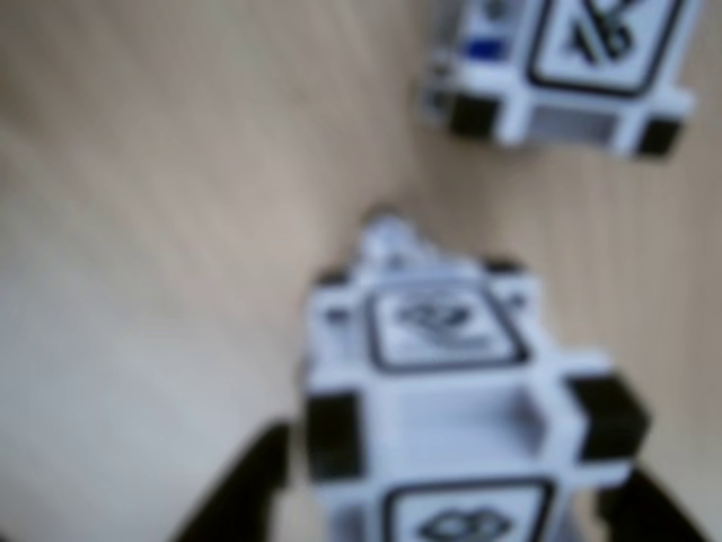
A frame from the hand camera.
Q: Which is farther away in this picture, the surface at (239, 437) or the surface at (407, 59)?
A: the surface at (239, 437)
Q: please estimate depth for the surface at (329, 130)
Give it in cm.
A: It's about 11.7 centimetres away.
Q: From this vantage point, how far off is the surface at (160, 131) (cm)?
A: Maybe 11.6 centimetres.
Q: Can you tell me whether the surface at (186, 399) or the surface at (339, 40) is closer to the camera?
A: The surface at (339, 40), it seems.
